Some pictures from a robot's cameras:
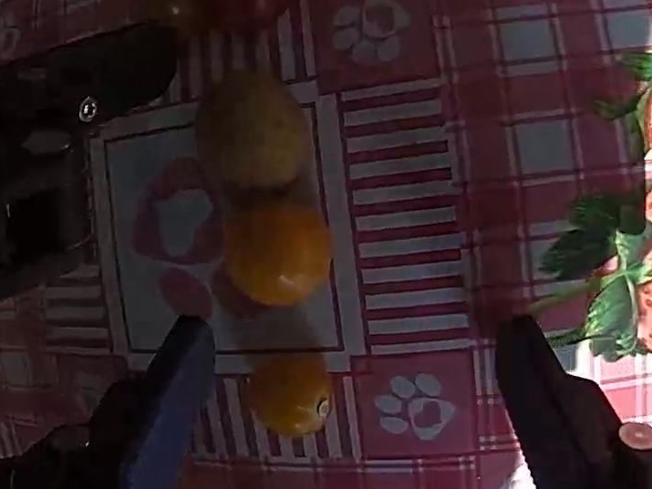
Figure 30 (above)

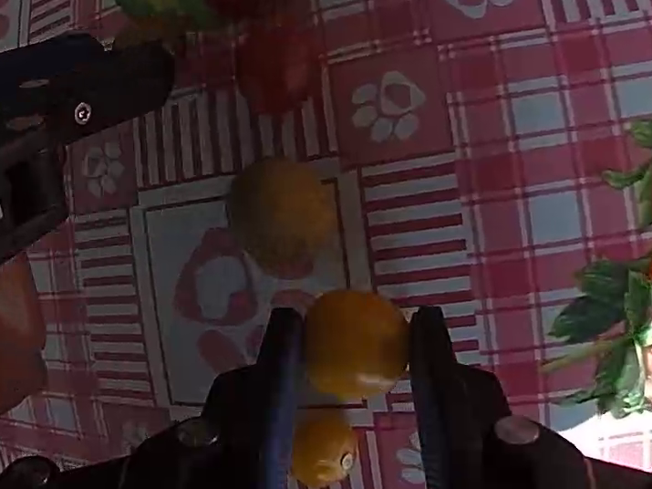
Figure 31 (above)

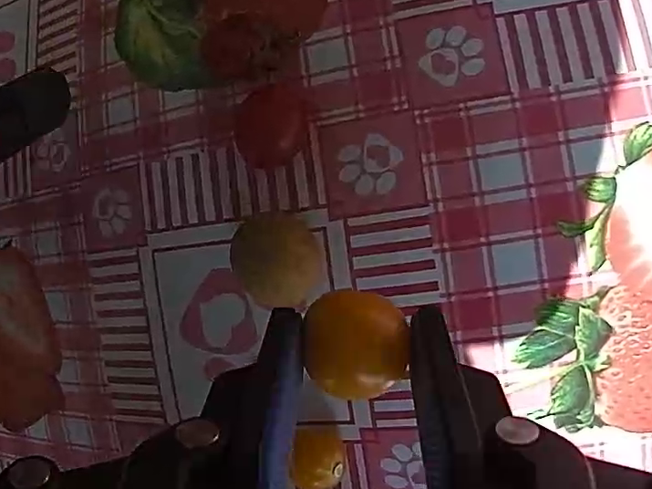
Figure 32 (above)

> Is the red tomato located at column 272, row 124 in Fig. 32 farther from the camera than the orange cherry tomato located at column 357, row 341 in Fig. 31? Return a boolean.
True
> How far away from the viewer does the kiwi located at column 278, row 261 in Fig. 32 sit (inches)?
5.9
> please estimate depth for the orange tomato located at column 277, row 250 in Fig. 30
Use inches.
4.7
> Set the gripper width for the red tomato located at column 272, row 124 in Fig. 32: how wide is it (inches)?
1.0
